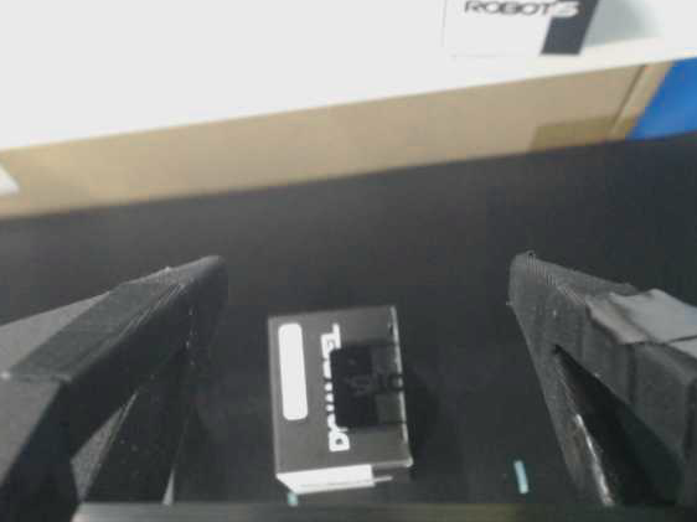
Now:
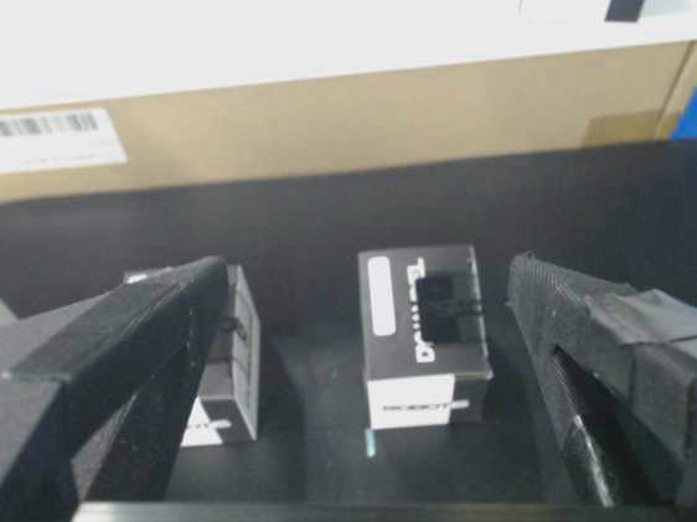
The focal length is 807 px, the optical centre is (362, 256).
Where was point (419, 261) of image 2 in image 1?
[334, 328]
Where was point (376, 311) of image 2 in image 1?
[286, 389]
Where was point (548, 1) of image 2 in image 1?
[474, 36]
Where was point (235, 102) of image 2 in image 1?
[129, 132]
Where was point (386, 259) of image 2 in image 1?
[297, 326]
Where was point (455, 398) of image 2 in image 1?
[377, 476]
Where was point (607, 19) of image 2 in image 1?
[542, 52]
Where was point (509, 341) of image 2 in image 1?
[441, 387]
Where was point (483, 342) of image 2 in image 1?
[403, 424]
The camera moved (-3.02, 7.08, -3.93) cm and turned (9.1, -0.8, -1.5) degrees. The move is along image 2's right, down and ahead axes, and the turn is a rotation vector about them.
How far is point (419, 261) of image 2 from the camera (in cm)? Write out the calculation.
Same point in image 1: (334, 328)
Lens distortion: small
With the camera's turn undone = (334, 328) rotated by (-9.1, 0.8, 1.5) degrees = (341, 459)
Parallax in y = 459 - 261 = 198 px
Pixels from centre = 459 - 256 = 203 px
Depth = (focal length · move down - pixels from centre · move ahead) / parallax = (807 · 7.08 - 203 · (-3.93)) / 198 = (5713.56 - (-797.79)) / 198 = 6511.35 / 198 = 32.9 cm
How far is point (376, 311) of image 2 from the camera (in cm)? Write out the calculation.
Same point in image 1: (286, 389)
Lens distortion: small
With the camera's turn undone = (286, 389) rotated by (-9.1, 0.8, 1.5) degrees = (289, 523)
Parallax in y = 523 - 311 = 212 px
Pixels from centre = 523 - 256 = 267 px
Depth = (focal length · move down - pixels from centre · move ahead) / parallax = (807 · 7.08 - 267 · (-3.93)) / 212 = (5713.56 - (-1049.31)) / 212 = 6762.87 / 212 = 31.9 cm
